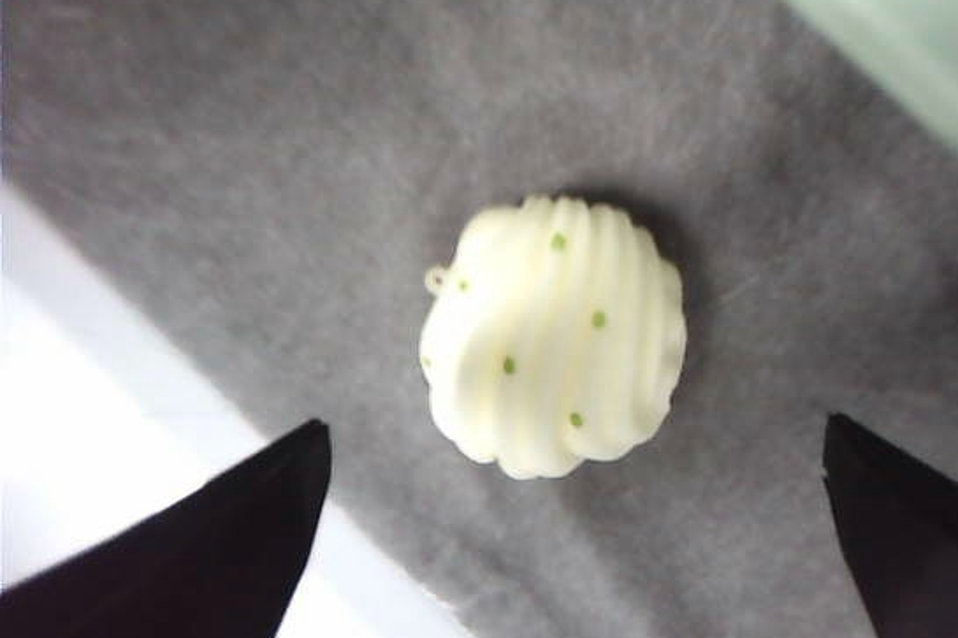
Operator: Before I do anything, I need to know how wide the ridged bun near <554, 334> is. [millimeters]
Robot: 53 millimeters
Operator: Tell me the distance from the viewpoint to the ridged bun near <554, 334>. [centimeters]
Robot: 15.0 centimeters
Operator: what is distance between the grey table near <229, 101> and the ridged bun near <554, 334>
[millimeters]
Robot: 95 millimeters
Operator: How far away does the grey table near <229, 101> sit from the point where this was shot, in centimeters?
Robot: 18.1 centimeters
